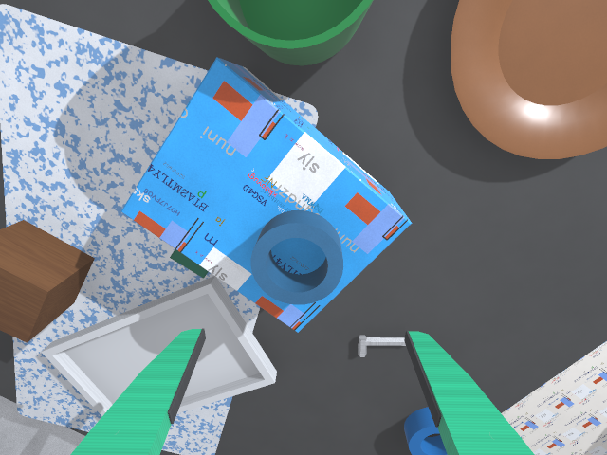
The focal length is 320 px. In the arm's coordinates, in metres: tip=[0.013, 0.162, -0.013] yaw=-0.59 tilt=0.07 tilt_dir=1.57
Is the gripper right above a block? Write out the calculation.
Block: pixel (37, 279)
Where the gripper would land: (310, 240)
Offset right in the picture ≈ -0.190 m
Offset up in the picture ≈ -0.051 m
Picture right, in the arm's axes = (cos(yaw), sin(yaw)) = (cos(-0.59), sin(-0.59)) = (0.831, -0.556)
Picture up, in the arm's axes = (-sin(yaw), cos(yaw)) = (0.556, 0.831)
Move = offset right * picture right + offset up * picture up = -0.190 * (0.831, -0.556) + (-0.051) * (0.556, 0.831) = (-0.186, 0.063) m
New position = tip + move = (0.013, 0.162) + (-0.186, 0.063) = (-0.173, 0.225) m
Length of the move = sqrt((-0.186)^2 + 0.063^2) = 0.196 m
Lined up (within 0.02 m)? 0.196 >= 0.02, so no
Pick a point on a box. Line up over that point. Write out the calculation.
Box: pixel (255, 181)
Where the gripper would land: (310, 240)
Offset right in the picture ≈ -0.030 m
Offset up in the picture ≈ 0.025 m
Picture right, in the arm's axes = (cos(yaw), sin(yaw)) = (cos(-0.59), sin(-0.59)) = (0.831, -0.556)
Picture up, in the arm's axes = (-sin(yaw), cos(yaw)) = (0.556, 0.831)
Move = offset right * picture right + offset up * picture up = -0.030 * (0.831, -0.556) + 0.025 * (0.556, 0.831) = (-0.011, 0.037) m
New position = tip + move = (0.013, 0.162) + (-0.011, 0.037) = (0.002, 0.199) m
Length of the move = sqrt((-0.011)^2 + 0.037^2) = 0.039 m
Lined up to begin with (within 0.02 m)? 0.039 >= 0.02, so no
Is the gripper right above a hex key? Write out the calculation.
Hex key: pixel (377, 341)
Where the gripper would land: (310, 240)
Offset right in the picture ≈ 0.057 m
Offset up in the picture ≈ -0.129 m
Picture right, in the arm's axes = (cos(yaw), sin(yaw)) = (cos(-0.59), sin(-0.59)) = (0.831, -0.556)
Picture up, in the arm's axes = (-sin(yaw), cos(yaw)) = (0.556, 0.831)
Move = offset right * picture right + offset up * picture up = 0.057 * (0.831, -0.556) + (-0.129) * (0.556, 0.831) = (-0.024, -0.139) m
New position = tip + move = (0.013, 0.162) + (-0.024, -0.139) = (-0.011, 0.023) m
Length of the move = sqrt((-0.024)^2 + (-0.139)^2) = 0.141 m
Lined up (within 0.02 m)? 0.141 >= 0.02, so no
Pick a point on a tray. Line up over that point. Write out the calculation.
Tray: pixel (148, 336)
Where the gripper would land: (310, 240)
Offset right in the picture ≈ -0.148 m
Offset up in the picture ≈ -0.135 m
Picture right, in the arm's axes = (cos(yaw), sin(yaw)) = (cos(-0.59), sin(-0.59)) = (0.831, -0.556)
Picture up, in the arm's axes = (-sin(yaw), cos(yaw)) = (0.556, 0.831)
Move = offset right * picture right + offset up * picture up = -0.148 * (0.831, -0.556) + (-0.135) * (0.556, 0.831) = (-0.198, -0.030) m
New position = tip + move = (0.013, 0.162) + (-0.198, -0.030) = (-0.185, 0.132) m
Length of the move = sqrt((-0.198)^2 + (-0.030)^2) = 0.200 m
Lined up to begin with (within 0.02 m)? 0.200 >= 0.02, so no
